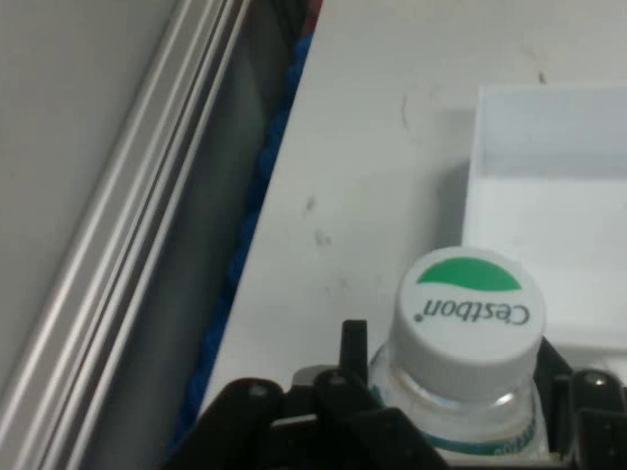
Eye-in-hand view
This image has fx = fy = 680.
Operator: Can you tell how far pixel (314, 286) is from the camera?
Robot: It's roughly 0.509m from the lens.
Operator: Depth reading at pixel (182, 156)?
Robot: Approximately 0.723m.
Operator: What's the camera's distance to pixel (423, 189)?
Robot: It's roughly 0.534m from the lens.
